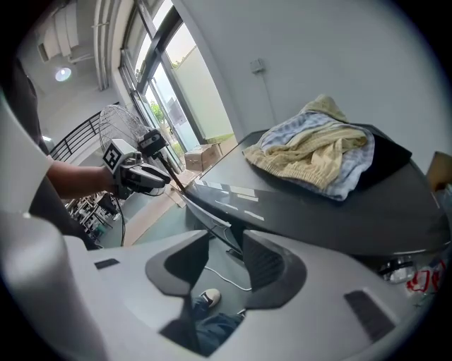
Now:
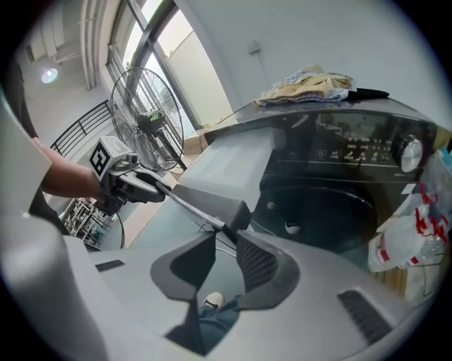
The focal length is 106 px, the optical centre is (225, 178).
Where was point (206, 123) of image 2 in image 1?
[210, 137]
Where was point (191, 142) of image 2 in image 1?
[193, 158]
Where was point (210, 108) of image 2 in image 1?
[214, 124]
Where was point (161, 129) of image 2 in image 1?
[160, 151]
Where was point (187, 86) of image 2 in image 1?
[193, 99]
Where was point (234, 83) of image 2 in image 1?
[236, 104]
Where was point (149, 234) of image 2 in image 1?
[147, 241]
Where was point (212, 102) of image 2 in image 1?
[216, 118]
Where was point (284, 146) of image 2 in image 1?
hidden
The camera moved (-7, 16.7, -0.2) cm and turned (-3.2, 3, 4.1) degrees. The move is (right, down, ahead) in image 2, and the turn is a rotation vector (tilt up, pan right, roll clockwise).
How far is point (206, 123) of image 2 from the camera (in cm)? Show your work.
Match in image 1: (210, 137)
Lens distortion: too large to triangulate
Depth by eye ≈ 160.3 cm
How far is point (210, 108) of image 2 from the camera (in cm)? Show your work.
Match in image 1: (214, 124)
Lens distortion: too large to triangulate
Depth by eye ≈ 136.8 cm
